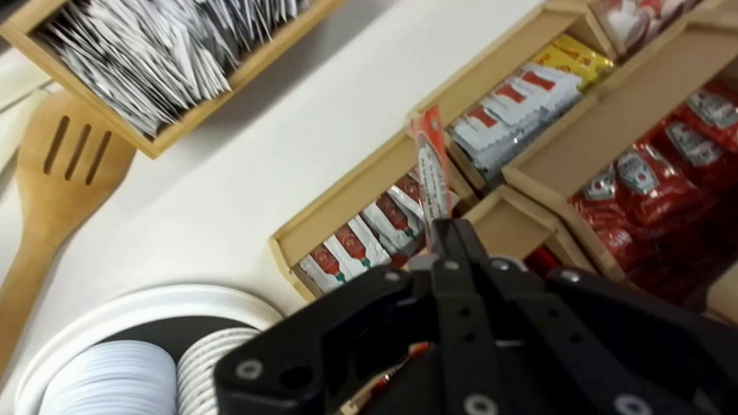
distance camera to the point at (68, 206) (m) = 0.286
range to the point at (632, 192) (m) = 0.265
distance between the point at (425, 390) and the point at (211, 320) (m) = 0.319
